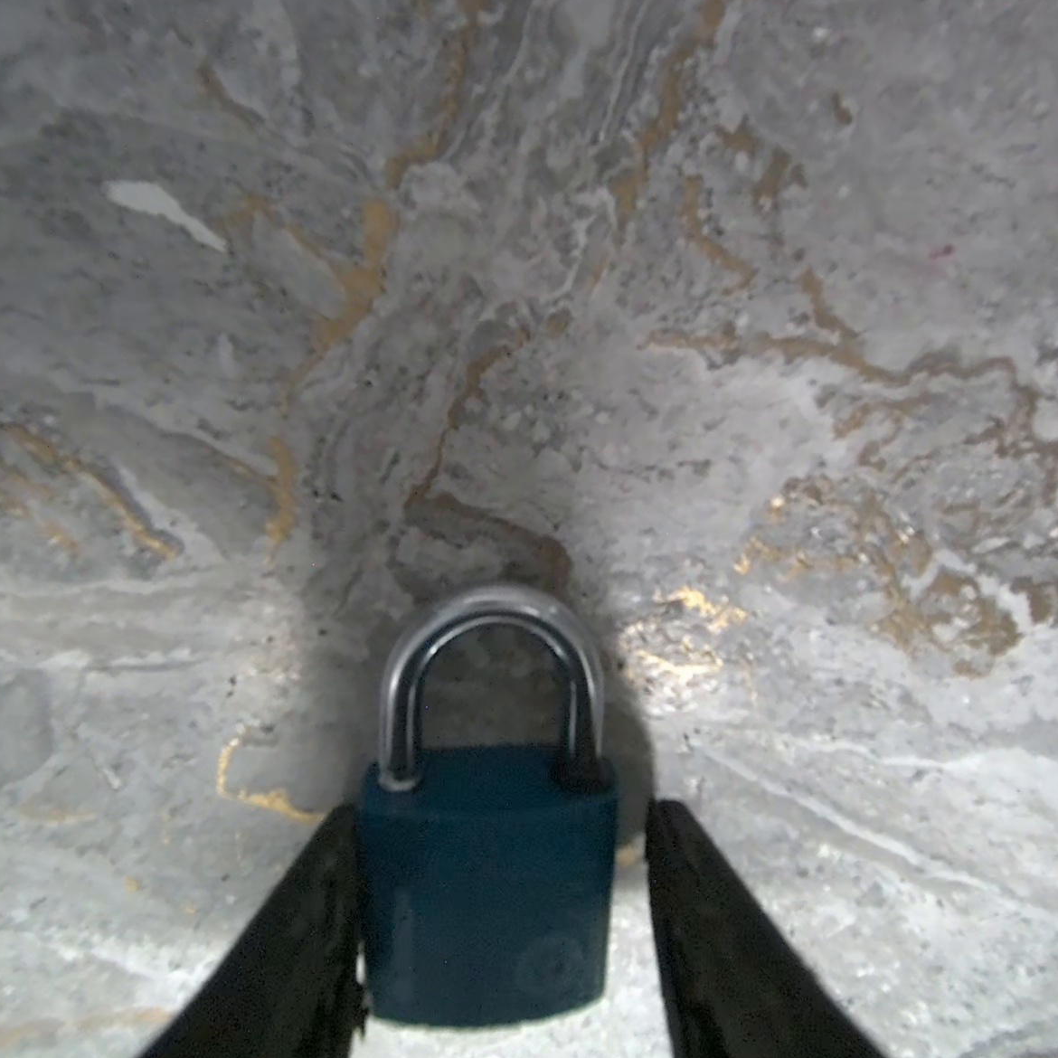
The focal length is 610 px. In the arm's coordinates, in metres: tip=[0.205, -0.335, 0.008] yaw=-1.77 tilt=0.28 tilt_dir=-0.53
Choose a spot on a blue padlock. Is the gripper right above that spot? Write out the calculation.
Blue padlock: at (484, 903)
Spot straight below the gripper: (506, 842)
Gap right in the image ≈ -0.004 m
Gap up in the image ≈ 0.000 m
Image right, in the arm's axes = (cos(yaw), sin(yaw)) = (cos(-1.77), sin(-1.77)) = (-0.198, -0.980)
Image up, in the arm's axes = (-sin(yaw), cos(yaw)) = (0.980, -0.198)
Move = gap right · image right + gap up · image up = -0.004 · (-0.198, -0.980) + 0.000 · (0.980, -0.198) = (0.001, 0.004) m
New position = tip + move = (0.205, -0.335) + (0.001, 0.004) = (0.206, -0.331) m
Distance to move = √(0.001² + 0.004²) = 0.004 m
Lined up (within 0.02 m)? 0.004 < 0.02, so yes
